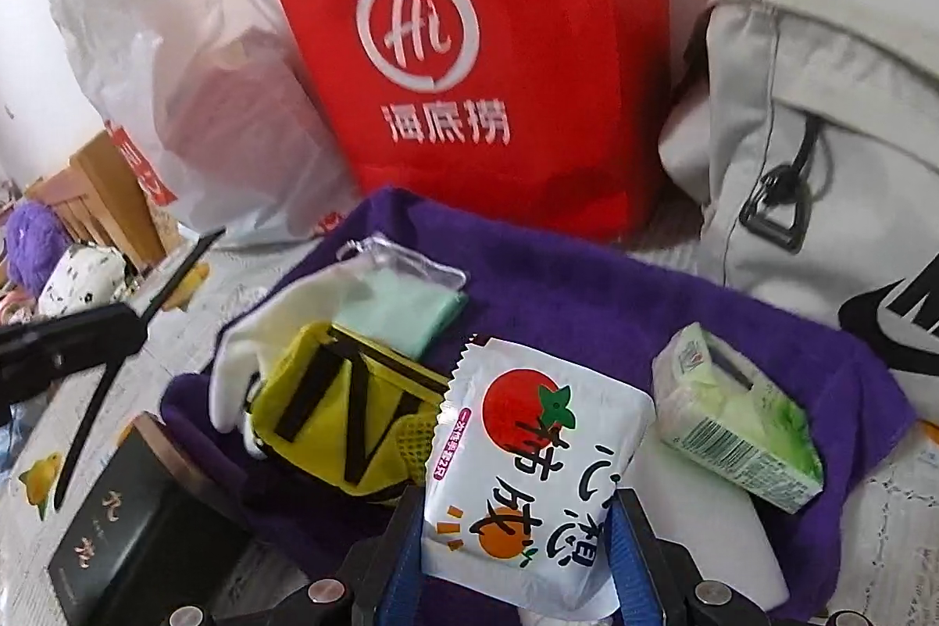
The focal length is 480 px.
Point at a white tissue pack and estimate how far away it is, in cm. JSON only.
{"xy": [533, 472], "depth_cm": 10.9}
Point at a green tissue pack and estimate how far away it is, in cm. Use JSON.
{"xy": [729, 409], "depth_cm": 15.0}
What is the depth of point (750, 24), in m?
0.155
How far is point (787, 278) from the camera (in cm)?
20.2
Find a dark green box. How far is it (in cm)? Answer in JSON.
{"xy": [119, 534], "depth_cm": 15.9}
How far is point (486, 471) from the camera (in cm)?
10.8
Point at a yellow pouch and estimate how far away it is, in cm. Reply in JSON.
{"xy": [345, 409], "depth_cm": 22.1}
